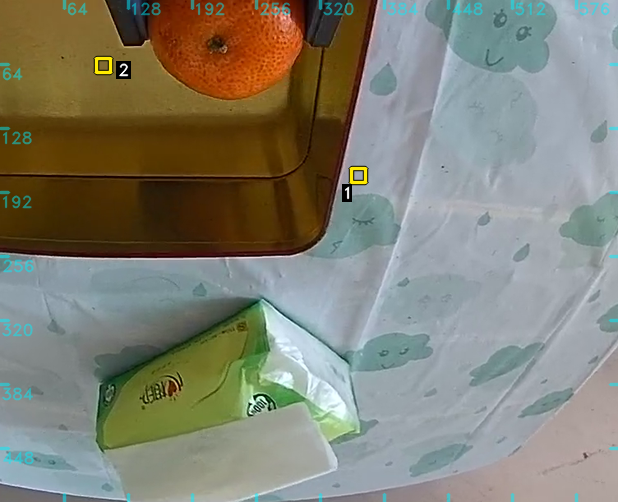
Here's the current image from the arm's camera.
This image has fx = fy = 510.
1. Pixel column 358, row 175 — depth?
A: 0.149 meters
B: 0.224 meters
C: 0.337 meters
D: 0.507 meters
B
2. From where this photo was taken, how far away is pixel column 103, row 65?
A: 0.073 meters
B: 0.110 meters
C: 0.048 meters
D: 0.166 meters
D
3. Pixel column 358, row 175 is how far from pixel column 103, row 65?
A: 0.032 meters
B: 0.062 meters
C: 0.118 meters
C
